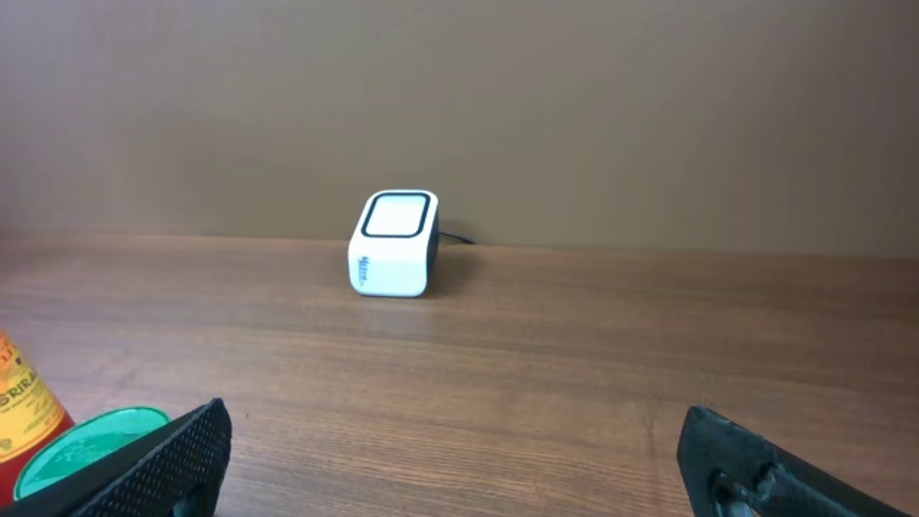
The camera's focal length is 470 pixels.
The white scanner at <394, 243> sideways from the fingers: how far? Measure in cm.
Left: 7.0 cm.

Robot self-check: advance 20 cm in gripper direction; still short of the white scanner at <394, 243>?
Yes.

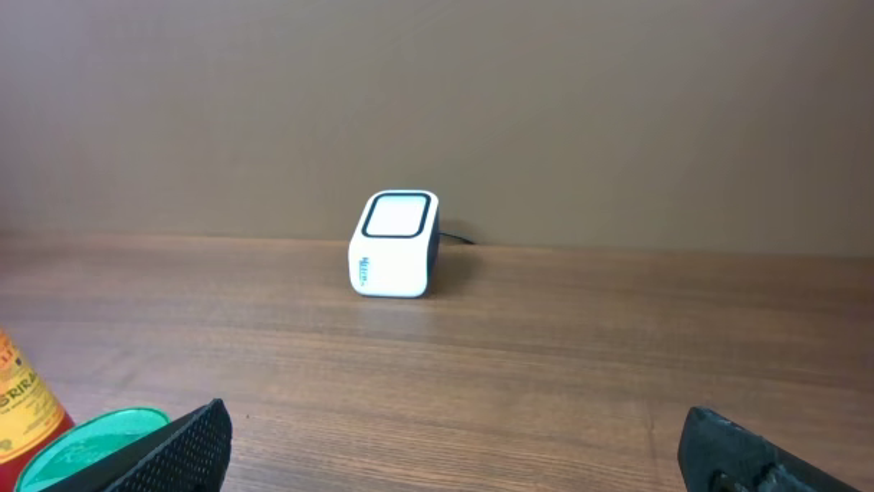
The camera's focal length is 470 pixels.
The scanner at <394, 246> sideways from the fingers: how far? Measure in cm.
Left: 7.0 cm.

Robot self-check: advance 85 cm in gripper direction; still short of the scanner at <394, 246>?
No.

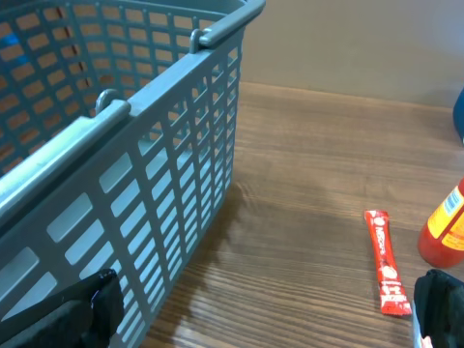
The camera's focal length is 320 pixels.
The red stick at <386, 261> sideways from the fingers: how far? Measure in cm.
Right: 14.4 cm.

Robot self-check: advance 10 cm in gripper direction; still short of the red stick at <386, 261>?
Yes.

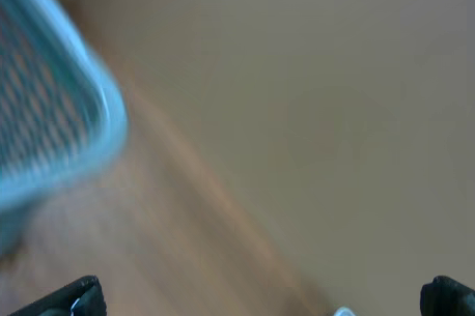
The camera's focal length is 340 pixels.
The basket at <106, 92> sideways from the fingers: how far? Measure in cm.
Left: 13.4 cm.

Robot self-check: advance 40 cm in gripper direction; still short of the basket at <106, 92>?
No.

